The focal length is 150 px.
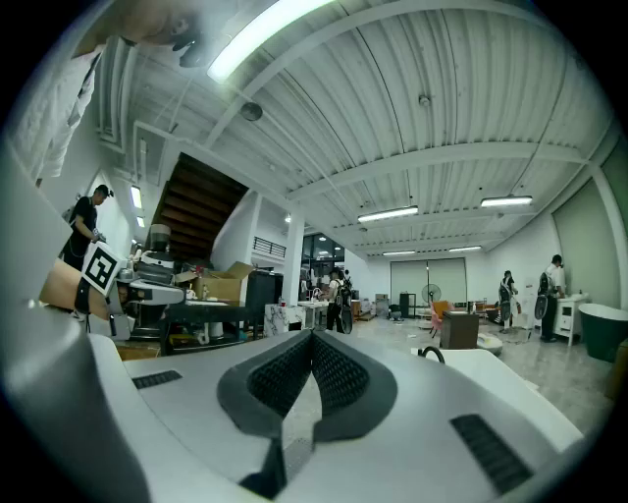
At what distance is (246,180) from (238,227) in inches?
34.90

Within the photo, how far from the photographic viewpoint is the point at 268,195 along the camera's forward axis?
2.612m

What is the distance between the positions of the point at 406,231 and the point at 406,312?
368.9 cm

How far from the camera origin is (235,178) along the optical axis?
2.073 meters

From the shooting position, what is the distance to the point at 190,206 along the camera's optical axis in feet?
7.134

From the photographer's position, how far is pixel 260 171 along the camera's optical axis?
87.89 inches

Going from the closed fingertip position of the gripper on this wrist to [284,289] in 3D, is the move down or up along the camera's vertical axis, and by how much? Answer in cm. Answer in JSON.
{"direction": "down", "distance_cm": 59.5}

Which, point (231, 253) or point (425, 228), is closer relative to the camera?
point (231, 253)

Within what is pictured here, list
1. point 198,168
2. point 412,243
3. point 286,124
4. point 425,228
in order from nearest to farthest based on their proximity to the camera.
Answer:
point 286,124
point 198,168
point 425,228
point 412,243

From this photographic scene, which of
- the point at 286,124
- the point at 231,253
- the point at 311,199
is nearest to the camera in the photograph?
the point at 286,124

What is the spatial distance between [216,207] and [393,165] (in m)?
3.104

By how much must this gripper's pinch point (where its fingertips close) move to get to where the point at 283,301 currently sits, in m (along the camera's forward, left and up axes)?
(2.423, 0.573, -0.738)

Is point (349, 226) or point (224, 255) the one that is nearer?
point (224, 255)

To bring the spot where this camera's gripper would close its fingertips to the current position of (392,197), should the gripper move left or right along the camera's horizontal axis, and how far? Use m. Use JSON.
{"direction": "right", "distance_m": 1.609}

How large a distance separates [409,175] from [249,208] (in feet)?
9.534

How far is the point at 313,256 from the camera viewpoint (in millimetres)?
6196

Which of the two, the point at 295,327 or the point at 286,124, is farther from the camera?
the point at 295,327

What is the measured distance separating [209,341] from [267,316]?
930mm

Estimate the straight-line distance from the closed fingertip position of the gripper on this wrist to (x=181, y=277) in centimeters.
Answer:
203.6

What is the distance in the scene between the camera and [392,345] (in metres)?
2.815

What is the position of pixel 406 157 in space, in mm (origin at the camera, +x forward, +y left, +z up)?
(1693, -1300, 1415)

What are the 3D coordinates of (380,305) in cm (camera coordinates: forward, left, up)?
(612.1, -286.5, -216.2)

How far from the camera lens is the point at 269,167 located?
220.7cm

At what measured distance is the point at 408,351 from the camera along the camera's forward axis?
2397mm

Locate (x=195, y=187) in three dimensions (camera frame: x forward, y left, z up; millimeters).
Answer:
(2023, 2090, 1208)

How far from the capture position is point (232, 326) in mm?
2105

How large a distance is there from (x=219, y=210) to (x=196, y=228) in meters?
0.666
